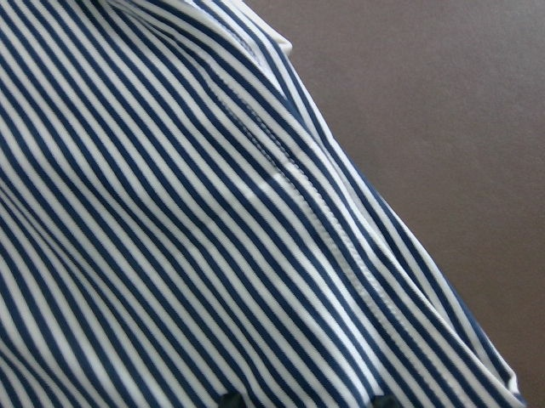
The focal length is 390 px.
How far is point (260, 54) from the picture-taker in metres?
0.163

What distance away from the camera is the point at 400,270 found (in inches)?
5.91

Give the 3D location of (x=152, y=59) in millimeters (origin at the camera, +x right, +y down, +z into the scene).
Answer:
(-52, -61, 167)

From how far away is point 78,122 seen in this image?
0.160 metres

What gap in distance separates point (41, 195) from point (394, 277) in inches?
5.55

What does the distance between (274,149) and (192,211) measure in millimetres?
40

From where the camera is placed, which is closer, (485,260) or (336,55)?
(485,260)

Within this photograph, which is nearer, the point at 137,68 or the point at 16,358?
the point at 16,358

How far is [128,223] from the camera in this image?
0.507 feet

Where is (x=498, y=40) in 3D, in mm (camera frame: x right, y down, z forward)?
(104, -75, 181)

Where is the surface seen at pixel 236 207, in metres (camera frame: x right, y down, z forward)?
(-0.014, 0.002, 0.152)

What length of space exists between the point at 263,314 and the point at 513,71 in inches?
6.07

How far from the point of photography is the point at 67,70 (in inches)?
6.54

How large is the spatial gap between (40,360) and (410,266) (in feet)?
0.469

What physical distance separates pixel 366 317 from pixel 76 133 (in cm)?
13.5

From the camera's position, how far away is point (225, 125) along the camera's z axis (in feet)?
0.523

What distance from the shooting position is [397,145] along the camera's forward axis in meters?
0.172

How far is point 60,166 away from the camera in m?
0.155

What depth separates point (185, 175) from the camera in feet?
0.501

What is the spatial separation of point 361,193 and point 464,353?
0.070 m
